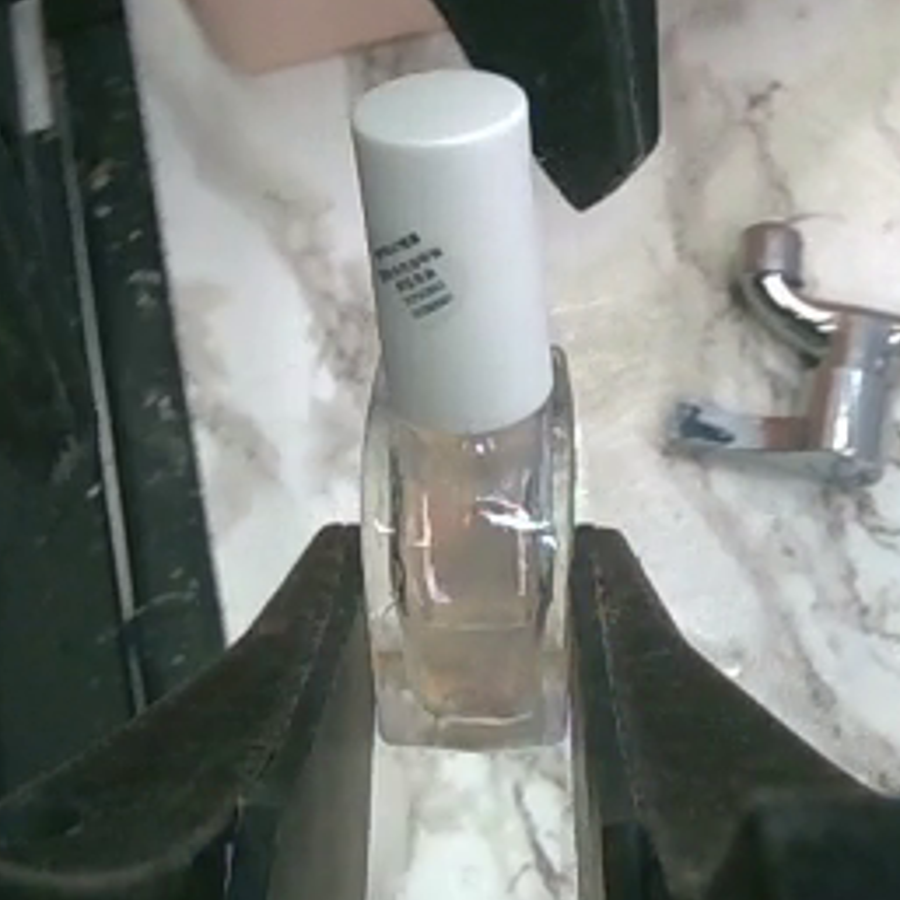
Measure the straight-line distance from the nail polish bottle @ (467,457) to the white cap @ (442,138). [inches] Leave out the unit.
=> 1.2
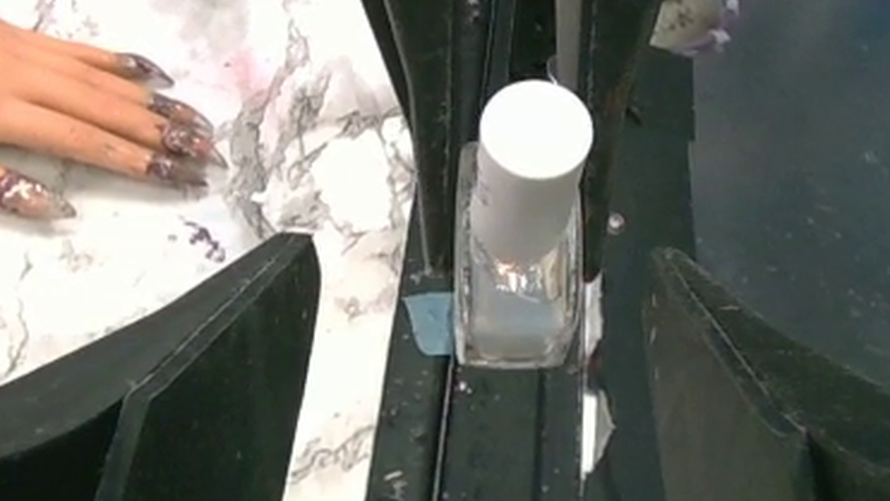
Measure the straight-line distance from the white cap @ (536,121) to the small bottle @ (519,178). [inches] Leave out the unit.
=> 0.3
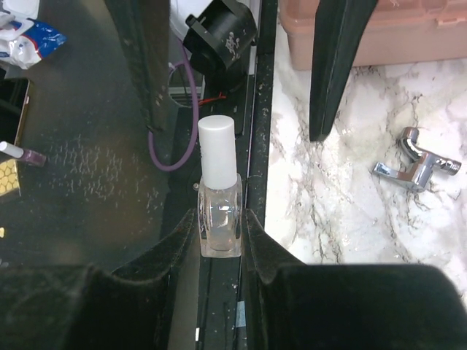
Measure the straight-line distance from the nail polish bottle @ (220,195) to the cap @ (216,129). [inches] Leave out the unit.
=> 1.2
